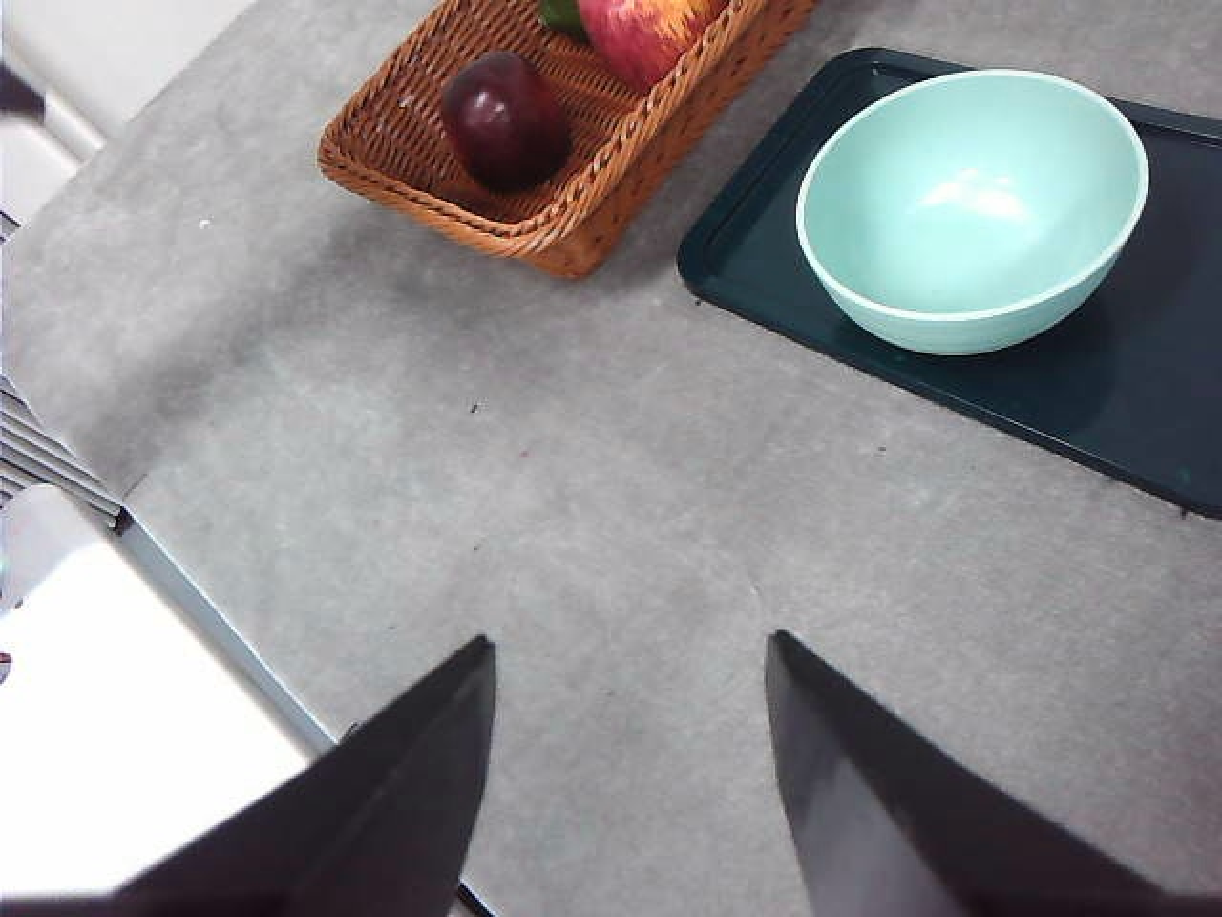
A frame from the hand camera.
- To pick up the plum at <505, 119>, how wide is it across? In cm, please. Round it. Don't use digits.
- Six centimetres
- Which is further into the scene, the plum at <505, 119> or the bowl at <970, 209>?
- The plum
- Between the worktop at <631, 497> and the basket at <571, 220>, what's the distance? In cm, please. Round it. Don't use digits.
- Twelve centimetres
